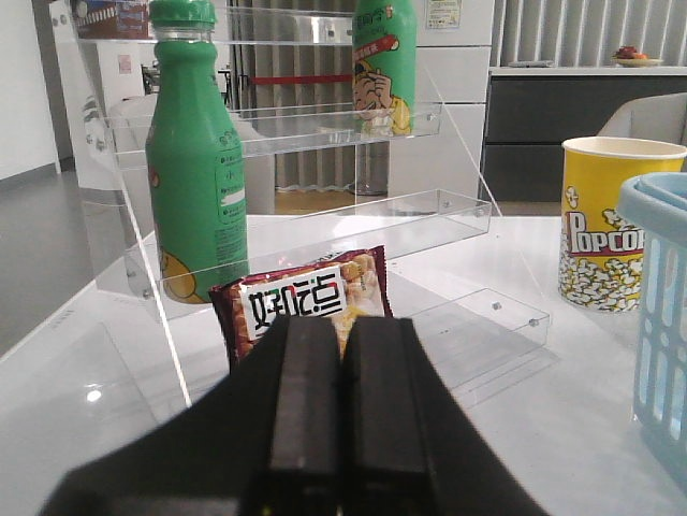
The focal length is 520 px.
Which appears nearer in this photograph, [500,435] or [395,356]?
[395,356]

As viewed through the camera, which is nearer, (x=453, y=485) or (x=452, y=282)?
(x=453, y=485)

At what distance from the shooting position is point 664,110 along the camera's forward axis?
1.562 m

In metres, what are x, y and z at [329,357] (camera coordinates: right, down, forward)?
(-0.003, 0.023, 0.100)

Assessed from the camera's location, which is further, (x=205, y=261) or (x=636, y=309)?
(x=636, y=309)

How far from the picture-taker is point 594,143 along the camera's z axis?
2.013ft

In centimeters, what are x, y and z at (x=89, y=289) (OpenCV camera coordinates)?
(-31.2, 6.8, 64.8)

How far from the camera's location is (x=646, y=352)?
1.228 ft

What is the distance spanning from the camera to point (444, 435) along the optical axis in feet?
0.255

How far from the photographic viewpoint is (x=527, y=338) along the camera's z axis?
53.5 centimetres

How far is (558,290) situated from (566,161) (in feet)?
0.519

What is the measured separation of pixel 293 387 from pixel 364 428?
15mm

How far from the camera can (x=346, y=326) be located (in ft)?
1.291

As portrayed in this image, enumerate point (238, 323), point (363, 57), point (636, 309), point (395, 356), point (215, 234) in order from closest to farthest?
point (395, 356)
point (238, 323)
point (215, 234)
point (363, 57)
point (636, 309)

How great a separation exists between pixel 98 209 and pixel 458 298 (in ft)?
1.293

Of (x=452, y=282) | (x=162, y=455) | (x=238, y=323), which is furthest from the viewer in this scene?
(x=452, y=282)

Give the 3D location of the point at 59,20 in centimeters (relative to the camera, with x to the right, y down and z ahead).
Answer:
(-23.4, -17.5, 43.6)

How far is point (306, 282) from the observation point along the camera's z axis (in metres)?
0.375

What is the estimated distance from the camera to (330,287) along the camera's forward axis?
38.6 cm

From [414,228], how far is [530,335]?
0.164m

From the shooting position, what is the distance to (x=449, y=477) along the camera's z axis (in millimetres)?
69

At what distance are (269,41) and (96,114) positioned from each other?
189 mm
